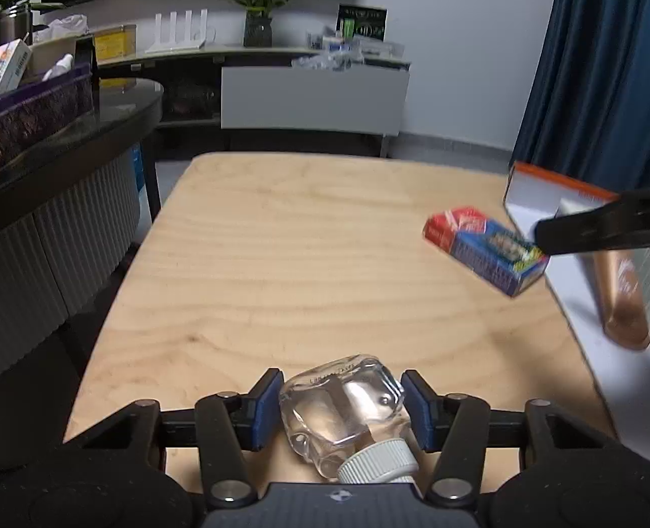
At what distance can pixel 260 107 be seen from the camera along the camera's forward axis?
1.147 m

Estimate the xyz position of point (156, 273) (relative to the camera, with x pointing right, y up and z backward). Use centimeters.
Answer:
(-12.3, -0.5, -25.5)

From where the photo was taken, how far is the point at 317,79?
1.112 meters

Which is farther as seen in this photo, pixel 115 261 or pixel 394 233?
pixel 115 261

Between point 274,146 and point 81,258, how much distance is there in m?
1.239

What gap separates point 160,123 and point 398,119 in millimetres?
870

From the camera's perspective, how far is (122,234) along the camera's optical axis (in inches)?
19.07

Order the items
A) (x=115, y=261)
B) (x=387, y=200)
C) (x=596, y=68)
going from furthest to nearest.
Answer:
(x=596, y=68), (x=115, y=261), (x=387, y=200)

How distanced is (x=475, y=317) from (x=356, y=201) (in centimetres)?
16.6

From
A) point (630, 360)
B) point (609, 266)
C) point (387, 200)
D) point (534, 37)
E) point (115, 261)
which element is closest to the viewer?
point (630, 360)

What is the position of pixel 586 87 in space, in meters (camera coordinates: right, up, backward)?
(1.041, 0.746, -1.131)

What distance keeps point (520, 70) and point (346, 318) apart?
6.118ft

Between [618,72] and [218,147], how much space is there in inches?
65.52

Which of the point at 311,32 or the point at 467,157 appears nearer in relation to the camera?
the point at 311,32

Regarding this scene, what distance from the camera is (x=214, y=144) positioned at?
1523mm

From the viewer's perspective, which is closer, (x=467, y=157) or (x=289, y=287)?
(x=289, y=287)

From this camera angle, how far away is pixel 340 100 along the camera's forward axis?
3.828 ft

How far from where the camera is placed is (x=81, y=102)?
337 mm

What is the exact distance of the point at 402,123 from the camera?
1721 millimetres

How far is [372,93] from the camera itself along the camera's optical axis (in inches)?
45.63

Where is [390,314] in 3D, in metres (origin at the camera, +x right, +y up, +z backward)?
(0.043, -0.033, -0.243)

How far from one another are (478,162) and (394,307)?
1715 mm

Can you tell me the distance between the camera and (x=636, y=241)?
11.5 centimetres
